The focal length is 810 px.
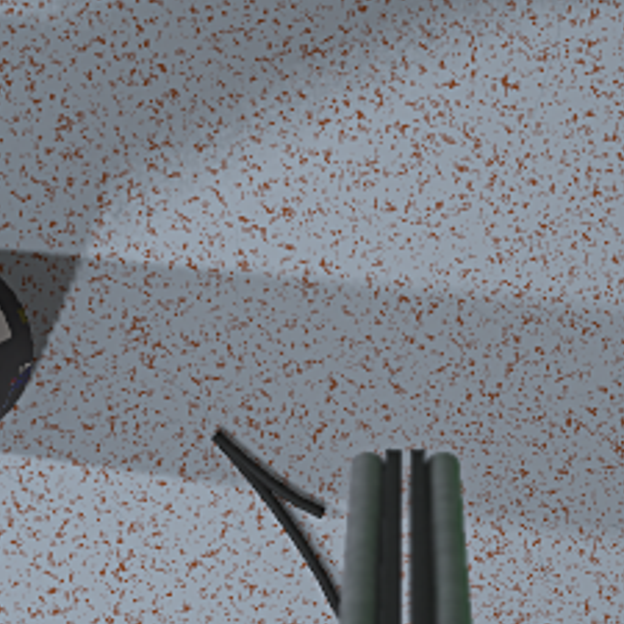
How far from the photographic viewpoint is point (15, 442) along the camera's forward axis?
28.9 centimetres

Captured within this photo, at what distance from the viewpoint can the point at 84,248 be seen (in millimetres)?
282

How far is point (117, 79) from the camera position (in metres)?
0.275

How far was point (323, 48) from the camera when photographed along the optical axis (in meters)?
0.275

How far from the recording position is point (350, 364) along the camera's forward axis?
0.948 ft

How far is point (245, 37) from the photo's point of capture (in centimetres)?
27.4
